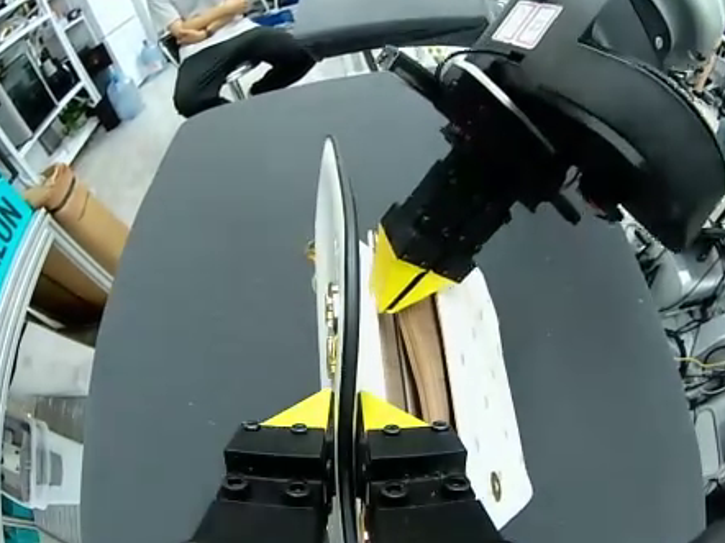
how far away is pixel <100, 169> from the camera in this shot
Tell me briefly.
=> Depth: 231.2 cm.
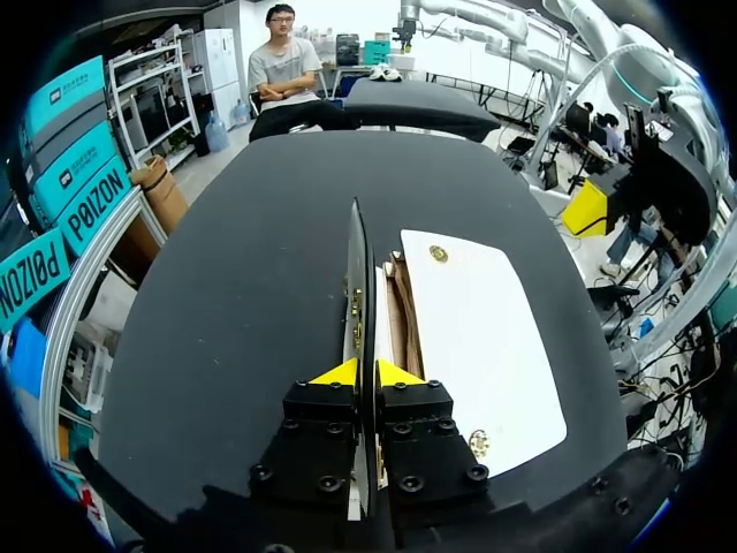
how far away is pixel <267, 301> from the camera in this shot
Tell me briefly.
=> Depth: 25.9 cm.
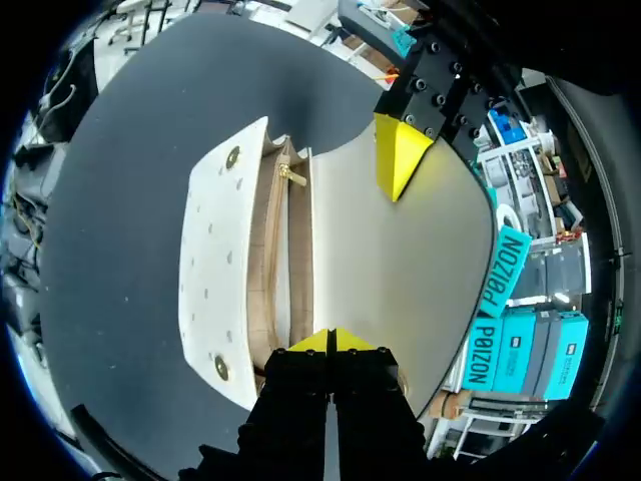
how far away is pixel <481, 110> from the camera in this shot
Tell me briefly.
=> Depth: 7.6 cm.
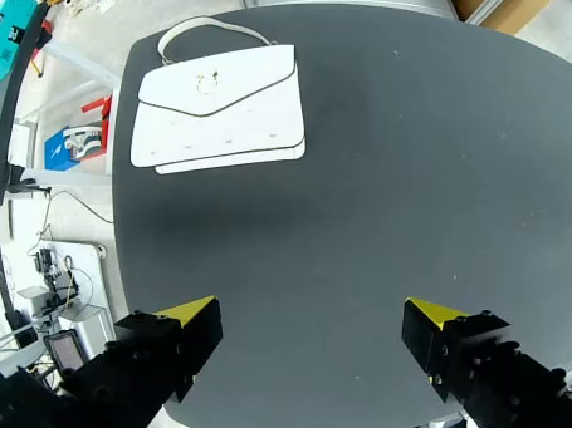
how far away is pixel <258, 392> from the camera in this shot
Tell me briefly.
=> Depth: 33.7 cm.
